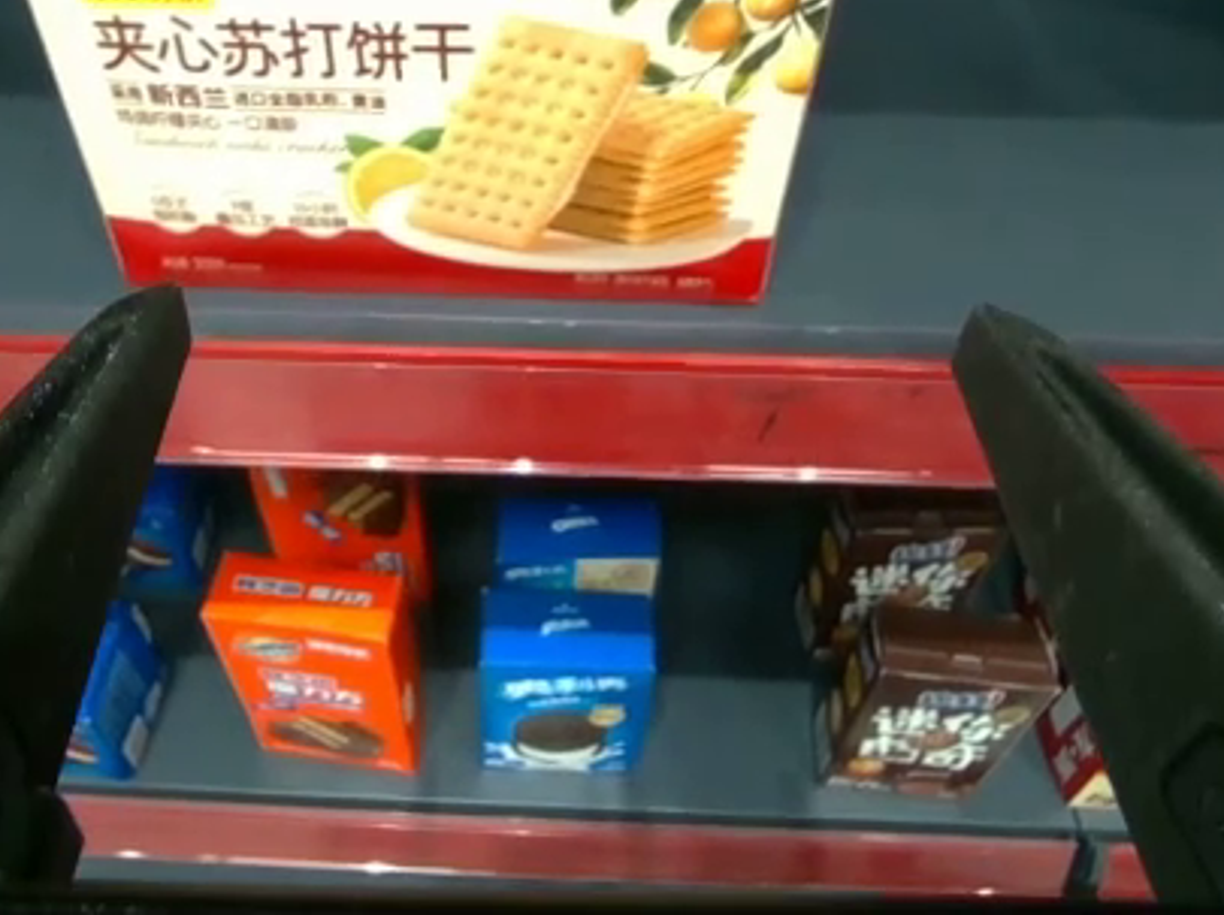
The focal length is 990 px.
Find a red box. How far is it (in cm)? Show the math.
Pixel: (430, 37)
Endpoints: (52, 66), (817, 66)
Size in pixels = 817 - 52 = 765 px
True size ≈ 22.5 cm
Distance from the camera = focal length · true size / size in pixels = 990 · 22.5 / 765 = 29.1 cm
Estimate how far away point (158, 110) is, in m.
0.306
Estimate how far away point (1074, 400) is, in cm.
11.0
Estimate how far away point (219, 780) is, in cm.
63.9
